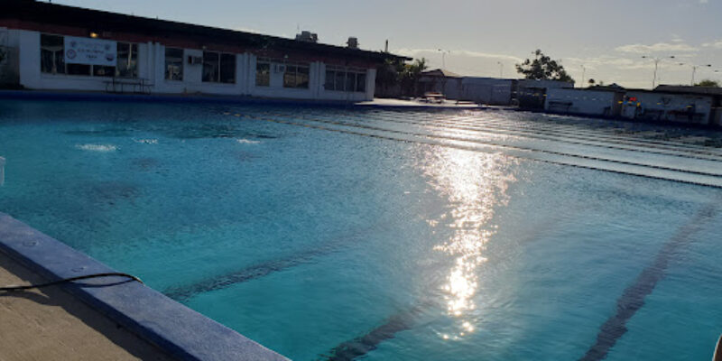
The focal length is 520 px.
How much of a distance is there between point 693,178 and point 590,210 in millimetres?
5455

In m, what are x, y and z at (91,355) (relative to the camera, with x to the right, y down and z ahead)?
(-1.17, 0.76, 2.27)

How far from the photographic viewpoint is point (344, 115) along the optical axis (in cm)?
2322

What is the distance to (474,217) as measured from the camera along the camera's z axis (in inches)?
264

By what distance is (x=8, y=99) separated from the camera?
18.3 meters

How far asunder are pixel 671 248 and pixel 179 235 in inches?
214

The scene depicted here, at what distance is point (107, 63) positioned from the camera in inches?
912

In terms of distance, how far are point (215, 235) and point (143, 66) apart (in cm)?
2162

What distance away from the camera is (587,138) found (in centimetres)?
1900

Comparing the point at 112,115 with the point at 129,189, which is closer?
the point at 129,189

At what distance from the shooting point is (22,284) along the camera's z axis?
2.89 meters

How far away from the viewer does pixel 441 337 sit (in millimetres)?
3572

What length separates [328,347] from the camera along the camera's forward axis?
3361 mm

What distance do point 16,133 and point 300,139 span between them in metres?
6.20

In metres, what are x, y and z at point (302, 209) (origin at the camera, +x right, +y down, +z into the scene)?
(-0.73, 0.37, 6.57)

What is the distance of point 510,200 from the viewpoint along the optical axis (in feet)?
25.9

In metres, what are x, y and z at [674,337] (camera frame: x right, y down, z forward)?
(2.28, 1.14, 3.81)

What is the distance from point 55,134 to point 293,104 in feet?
54.4

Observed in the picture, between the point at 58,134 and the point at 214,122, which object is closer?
the point at 58,134

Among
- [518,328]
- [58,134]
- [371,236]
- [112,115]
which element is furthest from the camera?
[112,115]

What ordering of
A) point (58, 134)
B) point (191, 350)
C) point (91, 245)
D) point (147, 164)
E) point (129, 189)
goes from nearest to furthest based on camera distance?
point (191, 350) → point (91, 245) → point (129, 189) → point (147, 164) → point (58, 134)

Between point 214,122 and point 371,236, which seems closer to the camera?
point 371,236

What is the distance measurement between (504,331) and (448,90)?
5057 cm
